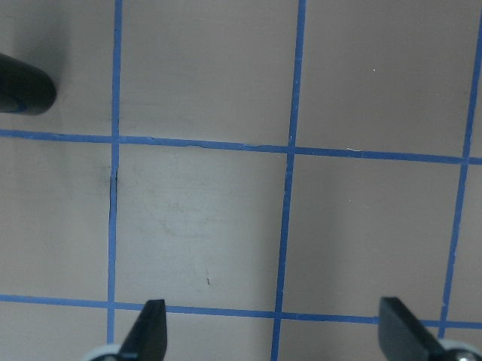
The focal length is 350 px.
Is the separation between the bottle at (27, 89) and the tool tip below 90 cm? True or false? True.
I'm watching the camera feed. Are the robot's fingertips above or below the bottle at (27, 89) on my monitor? Below.
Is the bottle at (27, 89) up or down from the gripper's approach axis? Up.
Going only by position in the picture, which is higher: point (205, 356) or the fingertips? The fingertips.
